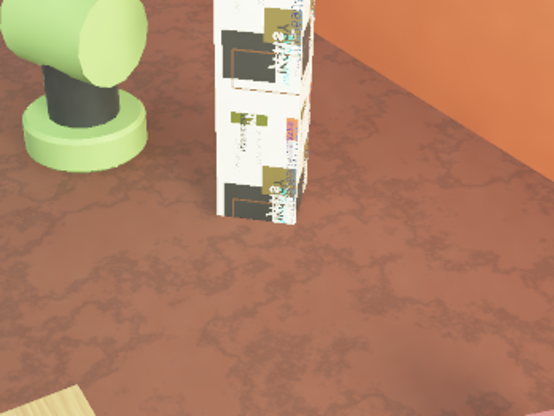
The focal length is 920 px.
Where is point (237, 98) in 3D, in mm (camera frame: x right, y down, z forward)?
(-30, -85, 716)

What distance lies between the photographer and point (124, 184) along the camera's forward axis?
2.690 ft

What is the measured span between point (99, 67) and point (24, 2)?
0.08 metres

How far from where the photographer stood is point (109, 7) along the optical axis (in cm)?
76.8

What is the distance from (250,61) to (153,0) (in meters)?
0.52

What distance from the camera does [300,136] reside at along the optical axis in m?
0.74

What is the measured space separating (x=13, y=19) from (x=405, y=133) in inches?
14.95

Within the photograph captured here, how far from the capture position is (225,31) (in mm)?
686

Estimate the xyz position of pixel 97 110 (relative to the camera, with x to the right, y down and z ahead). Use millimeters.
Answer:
(-160, -87, 826)

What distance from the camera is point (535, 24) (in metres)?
0.80

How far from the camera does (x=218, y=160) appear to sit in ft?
2.46

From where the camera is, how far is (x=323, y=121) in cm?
92.1

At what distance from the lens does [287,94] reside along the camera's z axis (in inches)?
27.80

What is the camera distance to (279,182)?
75.3cm

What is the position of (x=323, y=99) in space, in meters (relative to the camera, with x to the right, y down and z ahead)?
(0.049, -0.113, 0.960)
